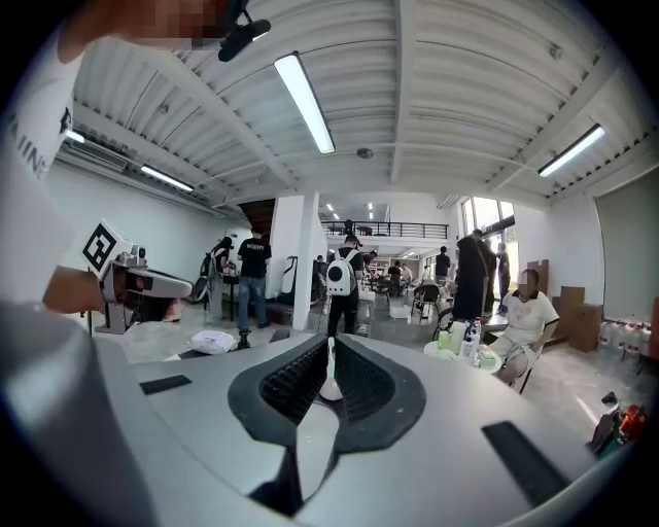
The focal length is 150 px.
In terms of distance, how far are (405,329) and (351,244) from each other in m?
1.682

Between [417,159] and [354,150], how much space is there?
0.967 meters

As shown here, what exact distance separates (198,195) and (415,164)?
521.4 centimetres

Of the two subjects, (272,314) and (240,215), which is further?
(240,215)

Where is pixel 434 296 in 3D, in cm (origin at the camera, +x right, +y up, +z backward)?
(179.3, -65.8, -242.9)

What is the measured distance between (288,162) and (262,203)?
1627 millimetres

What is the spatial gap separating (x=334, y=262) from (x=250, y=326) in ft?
6.438

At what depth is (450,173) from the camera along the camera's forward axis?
6.809 feet

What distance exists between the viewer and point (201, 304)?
3.201 metres

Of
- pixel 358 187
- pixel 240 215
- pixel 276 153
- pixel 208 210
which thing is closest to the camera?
pixel 276 153

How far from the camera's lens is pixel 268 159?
2.049 metres

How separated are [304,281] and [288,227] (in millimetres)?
1482

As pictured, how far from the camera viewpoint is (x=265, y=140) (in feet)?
5.967

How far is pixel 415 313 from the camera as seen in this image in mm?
2832

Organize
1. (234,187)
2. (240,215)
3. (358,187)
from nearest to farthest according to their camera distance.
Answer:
(358,187), (234,187), (240,215)

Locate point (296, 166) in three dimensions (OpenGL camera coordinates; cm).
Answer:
(-64.0, 165.5, -248.1)

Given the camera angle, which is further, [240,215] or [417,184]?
[240,215]

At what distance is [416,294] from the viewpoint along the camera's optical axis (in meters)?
2.691

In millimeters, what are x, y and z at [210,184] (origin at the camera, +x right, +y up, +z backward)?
(-2642, 1630, -2688)

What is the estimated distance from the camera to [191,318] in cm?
228.7

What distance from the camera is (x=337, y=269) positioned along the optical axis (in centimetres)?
179.9

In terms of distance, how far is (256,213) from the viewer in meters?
3.748

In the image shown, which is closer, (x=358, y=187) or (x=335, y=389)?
(x=335, y=389)
